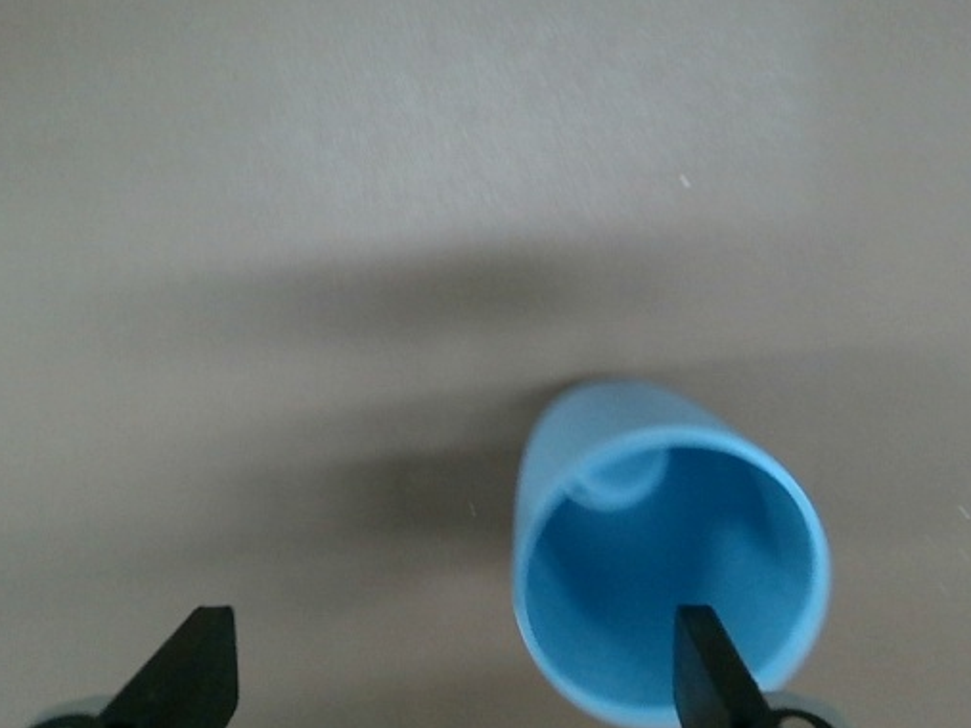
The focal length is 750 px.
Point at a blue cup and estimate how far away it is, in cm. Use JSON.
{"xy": [654, 510], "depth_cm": 28.4}
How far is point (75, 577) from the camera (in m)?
0.289
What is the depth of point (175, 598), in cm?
29.2
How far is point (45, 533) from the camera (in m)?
0.285
